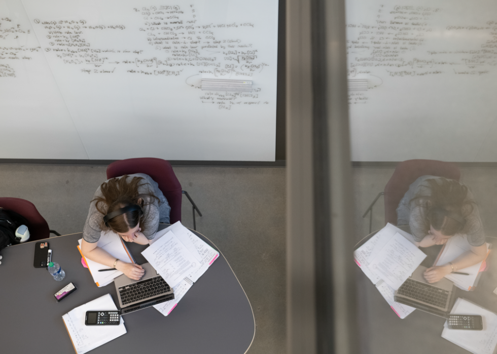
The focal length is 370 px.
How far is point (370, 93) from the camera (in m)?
0.835
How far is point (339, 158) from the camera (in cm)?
63.8
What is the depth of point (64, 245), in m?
2.192
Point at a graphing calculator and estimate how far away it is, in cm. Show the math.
Location: (102, 318)
Edge pixels: (84, 318), (120, 317)
Size in the image = √((120 − 84)² + (318 − 317)²) = 36 px
Real size ≈ 18.5 cm
Depth = focal length × real size / size in the image = 370 × 18.5 / 36 = 190.1 cm
